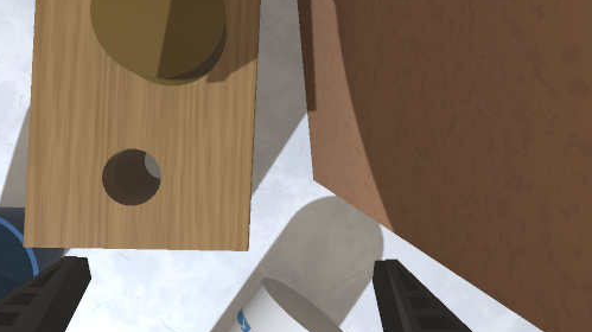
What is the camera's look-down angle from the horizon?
Roughly 81°.
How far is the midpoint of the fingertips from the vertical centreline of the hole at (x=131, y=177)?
Roughly 3.6 centimetres.
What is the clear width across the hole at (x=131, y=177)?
Roughly 1.9 centimetres.
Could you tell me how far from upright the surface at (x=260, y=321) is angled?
Roughly 37°.
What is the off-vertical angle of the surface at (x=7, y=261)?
Roughly 90°.
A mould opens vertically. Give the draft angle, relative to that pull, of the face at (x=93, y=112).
Roughly 90°.
